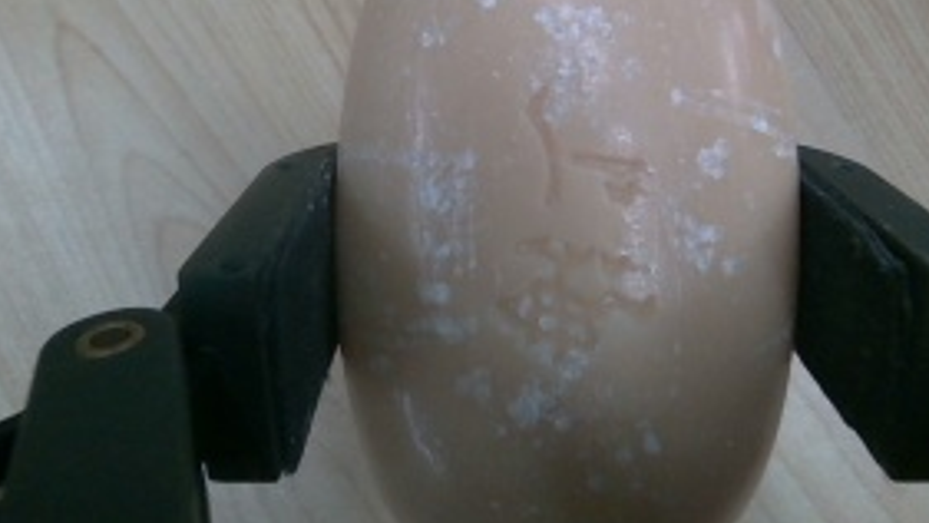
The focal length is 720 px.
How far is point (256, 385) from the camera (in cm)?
7.0
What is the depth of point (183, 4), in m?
0.149
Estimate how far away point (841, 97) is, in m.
0.148
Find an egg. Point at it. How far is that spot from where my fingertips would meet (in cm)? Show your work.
Where the fingertips would meet: pixel (557, 213), depth ≈ 11.2 cm
Egg: pixel (566, 177), depth ≈ 7.5 cm
Forward = object depth - fingertip depth = 7.5 - 11.2 = -3.7 cm
Right of the fingertips ≈ -0.2 cm
Down from the fingertips ≈ -0.7 cm
Distance = √(forward² + right² + down²) = √((-3.7)² + (-0.2)² + (-0.7)²) = 3.8 cm
